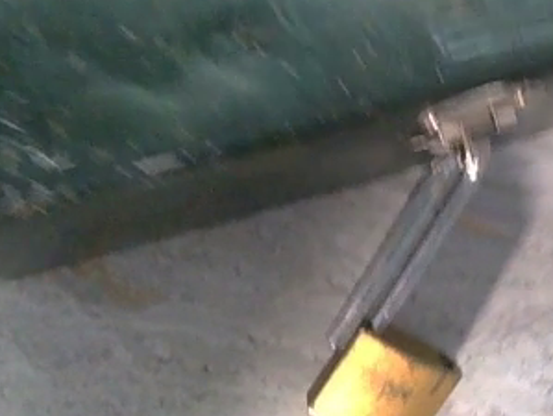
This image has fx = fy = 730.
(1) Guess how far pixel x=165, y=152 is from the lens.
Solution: 11.6 cm.
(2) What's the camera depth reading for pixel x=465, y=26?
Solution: Roughly 11.6 cm.
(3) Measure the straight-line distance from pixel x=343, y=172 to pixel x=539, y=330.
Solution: Just about 7.3 cm.
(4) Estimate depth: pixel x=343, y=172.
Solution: I'd say 16.8 cm.
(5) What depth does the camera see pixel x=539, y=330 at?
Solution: Its depth is about 19.2 cm.
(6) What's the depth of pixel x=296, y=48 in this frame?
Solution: Its depth is about 11.7 cm.
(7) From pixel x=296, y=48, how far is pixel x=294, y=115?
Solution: I'd say 1.1 cm.
